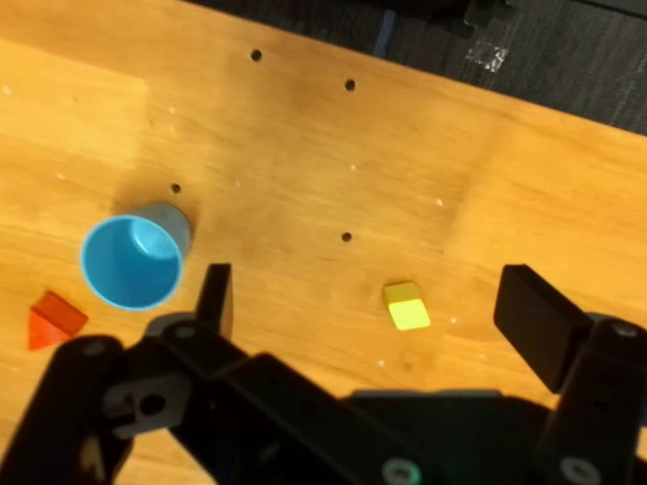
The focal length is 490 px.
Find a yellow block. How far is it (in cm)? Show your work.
Pixel: (406, 306)
Edge pixels: (396, 282), (414, 329)
Size in the image = √((414 - 396)² + (329 - 282)²) = 50 px
True size ≈ 4.5 cm
Distance from the camera = focal length · true size / size in the image = 490 · 4.5 / 50 = 44.1 cm
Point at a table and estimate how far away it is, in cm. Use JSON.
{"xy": [285, 168], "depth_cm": 43.6}
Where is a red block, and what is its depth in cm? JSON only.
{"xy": [54, 320], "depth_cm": 46.2}
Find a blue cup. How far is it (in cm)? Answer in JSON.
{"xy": [137, 258], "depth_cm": 45.4}
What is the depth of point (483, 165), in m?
0.426
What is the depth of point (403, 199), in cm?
43.9
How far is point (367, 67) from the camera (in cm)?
40.8
